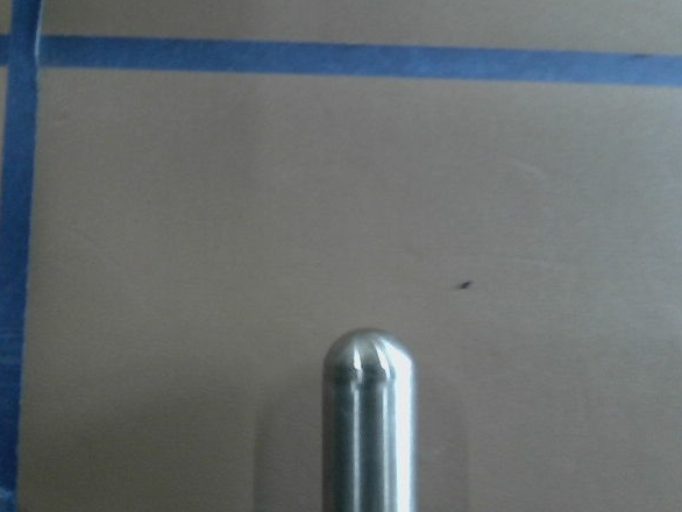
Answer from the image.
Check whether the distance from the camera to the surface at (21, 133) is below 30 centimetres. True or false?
True
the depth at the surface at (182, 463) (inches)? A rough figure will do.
About 6 inches
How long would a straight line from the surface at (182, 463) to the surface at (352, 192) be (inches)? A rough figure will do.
About 4 inches
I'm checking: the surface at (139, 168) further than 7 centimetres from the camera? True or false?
True
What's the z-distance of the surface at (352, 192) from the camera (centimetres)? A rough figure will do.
About 16 centimetres
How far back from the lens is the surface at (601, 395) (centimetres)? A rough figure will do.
About 16 centimetres
